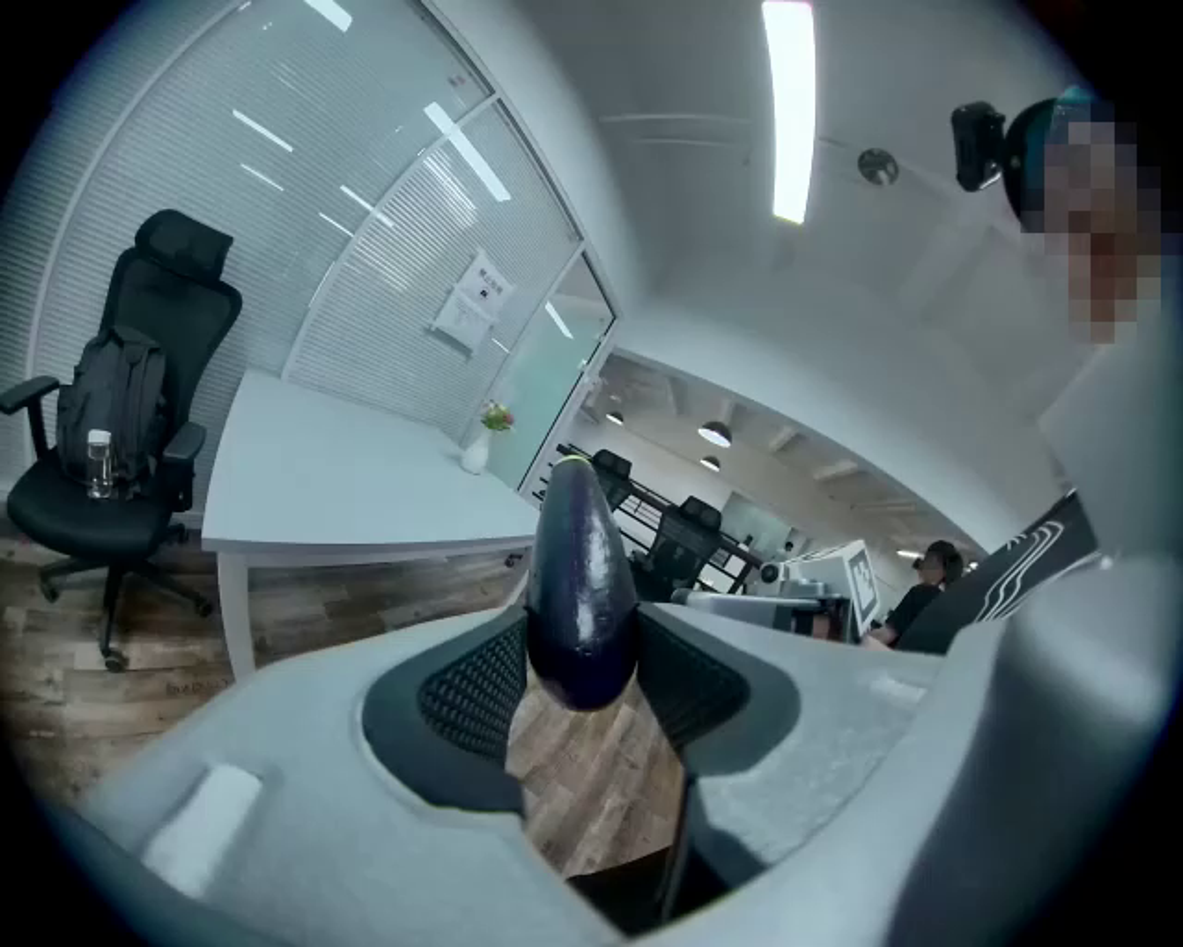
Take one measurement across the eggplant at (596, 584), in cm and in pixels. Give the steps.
Actual span ~ 4.2 cm
Endpoints: (527, 584), (634, 584)
Span in pixels = 634 - 527 = 107 px
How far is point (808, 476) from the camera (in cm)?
496.9
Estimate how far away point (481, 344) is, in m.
1.569
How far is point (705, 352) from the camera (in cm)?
243.8
